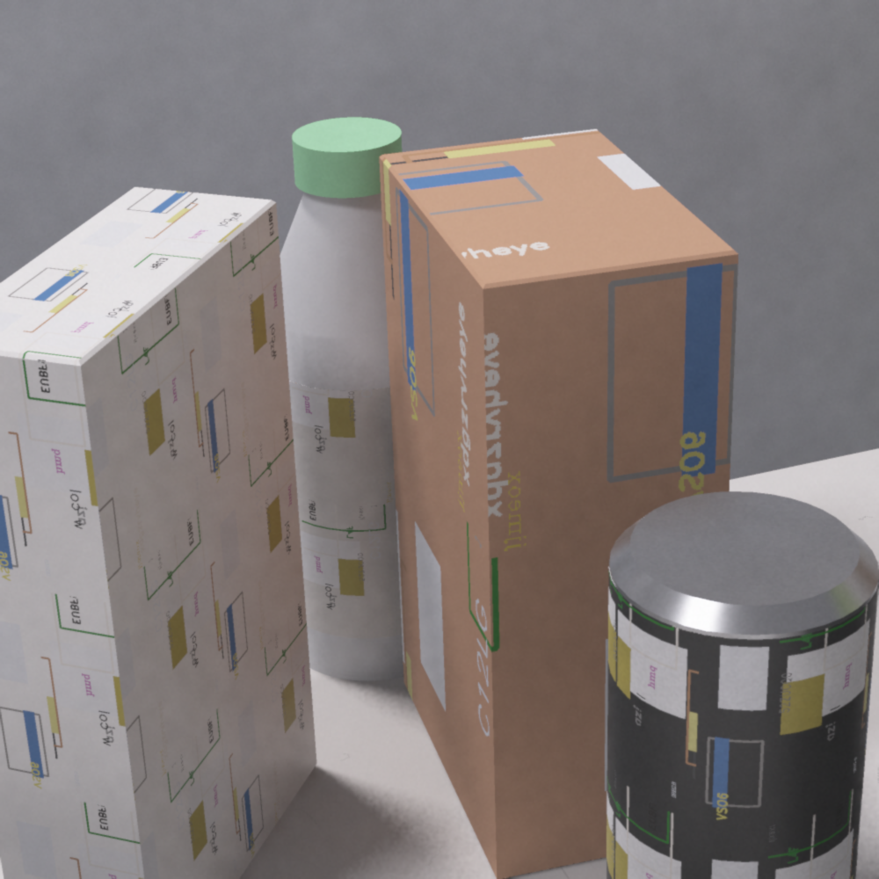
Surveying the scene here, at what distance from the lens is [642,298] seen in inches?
17.65

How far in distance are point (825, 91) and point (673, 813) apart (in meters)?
0.727

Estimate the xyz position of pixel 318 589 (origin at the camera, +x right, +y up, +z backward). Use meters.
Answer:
(-0.036, -0.044, -0.585)

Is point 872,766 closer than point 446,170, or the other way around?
point 446,170

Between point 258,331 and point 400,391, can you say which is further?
point 400,391

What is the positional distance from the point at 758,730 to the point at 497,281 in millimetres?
117

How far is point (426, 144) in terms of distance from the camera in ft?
3.245

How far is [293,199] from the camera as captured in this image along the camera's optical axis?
976mm

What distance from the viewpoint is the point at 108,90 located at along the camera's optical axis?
92.2cm

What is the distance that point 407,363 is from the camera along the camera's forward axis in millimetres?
522

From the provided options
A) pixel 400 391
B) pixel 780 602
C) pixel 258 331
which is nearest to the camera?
pixel 780 602

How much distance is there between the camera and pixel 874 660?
0.596 m

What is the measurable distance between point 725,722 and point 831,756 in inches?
0.98

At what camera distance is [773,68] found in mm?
1040

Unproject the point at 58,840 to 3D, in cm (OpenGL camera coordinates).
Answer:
(-8.9, -9.3, -46.4)

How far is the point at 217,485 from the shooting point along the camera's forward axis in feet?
1.544

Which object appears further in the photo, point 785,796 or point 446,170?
point 446,170

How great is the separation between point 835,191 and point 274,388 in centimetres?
65.5

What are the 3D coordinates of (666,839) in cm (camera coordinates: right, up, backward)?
(4.6, -8.0, -40.0)

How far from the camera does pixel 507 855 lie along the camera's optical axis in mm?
508

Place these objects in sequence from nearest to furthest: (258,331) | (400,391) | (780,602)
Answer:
(780,602)
(258,331)
(400,391)

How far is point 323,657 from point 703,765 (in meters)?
0.225

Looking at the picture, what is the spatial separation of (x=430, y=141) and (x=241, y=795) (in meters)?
0.539
